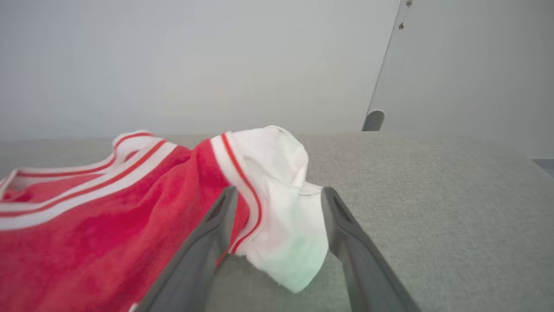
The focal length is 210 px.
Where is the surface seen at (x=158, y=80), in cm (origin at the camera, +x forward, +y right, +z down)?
(40.1, -22.1, -14.0)

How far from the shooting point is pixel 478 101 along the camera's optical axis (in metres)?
0.489

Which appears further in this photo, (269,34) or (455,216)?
(269,34)

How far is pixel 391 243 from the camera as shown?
0.625 feet

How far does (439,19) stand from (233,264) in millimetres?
514

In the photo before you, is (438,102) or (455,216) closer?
(455,216)

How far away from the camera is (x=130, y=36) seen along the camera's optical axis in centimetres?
35.2

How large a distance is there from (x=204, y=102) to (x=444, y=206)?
420mm

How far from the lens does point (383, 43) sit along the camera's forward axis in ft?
1.298

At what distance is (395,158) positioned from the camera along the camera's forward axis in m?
0.289

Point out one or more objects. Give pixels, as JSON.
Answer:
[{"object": "thin cable", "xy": [381, 70]}]

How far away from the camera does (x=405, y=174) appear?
0.263m

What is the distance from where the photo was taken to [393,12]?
36.1cm

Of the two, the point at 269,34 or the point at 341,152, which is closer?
the point at 341,152

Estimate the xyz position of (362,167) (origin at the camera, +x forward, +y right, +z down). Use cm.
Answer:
(27.2, 10.9, 1.5)

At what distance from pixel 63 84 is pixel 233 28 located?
0.340 meters

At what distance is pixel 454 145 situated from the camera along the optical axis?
0.318 meters

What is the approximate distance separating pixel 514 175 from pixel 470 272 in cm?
19.4
